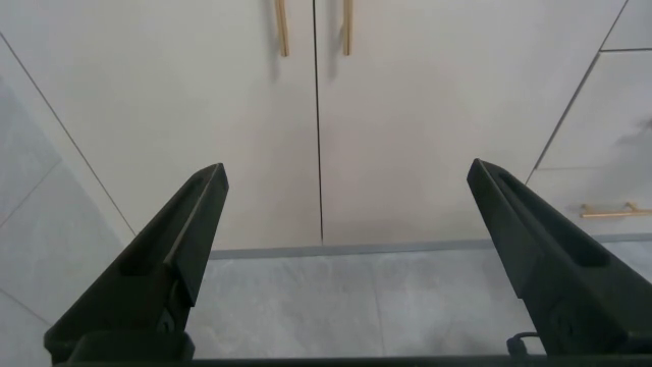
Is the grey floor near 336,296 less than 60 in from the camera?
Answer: Yes
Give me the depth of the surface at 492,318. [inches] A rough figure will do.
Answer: About 28 in
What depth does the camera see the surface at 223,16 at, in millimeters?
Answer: About 398 mm
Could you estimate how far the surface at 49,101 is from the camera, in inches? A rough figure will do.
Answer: About 18 in
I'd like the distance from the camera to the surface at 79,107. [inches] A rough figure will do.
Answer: About 18 in
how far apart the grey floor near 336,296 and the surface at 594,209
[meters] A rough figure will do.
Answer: About 0.61 m
